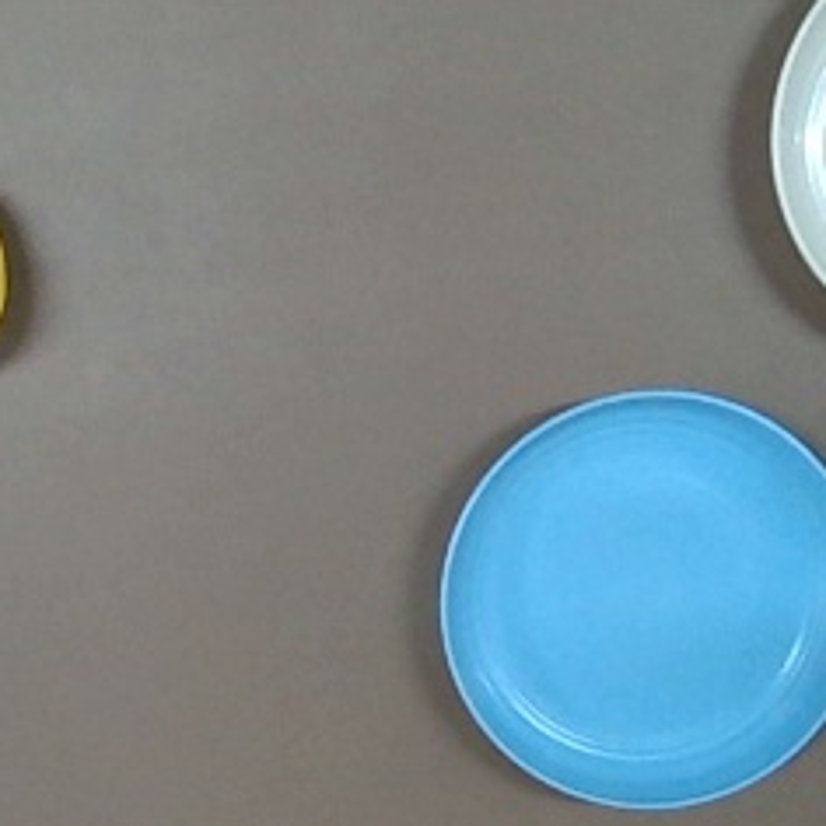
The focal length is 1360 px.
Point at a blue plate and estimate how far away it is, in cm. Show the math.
Pixel: (652, 593)
Edge pixels: (654, 393), (654, 806)
Size in pixels = 806 - 393 = 413 px
Real size ~ 19.6 cm
Distance from the camera = focal length * real size / size in pixels = 1360 * 19.6 / 413 = 64.5 cm
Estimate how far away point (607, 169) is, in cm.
62.9
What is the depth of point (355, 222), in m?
0.64
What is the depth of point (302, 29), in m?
0.62
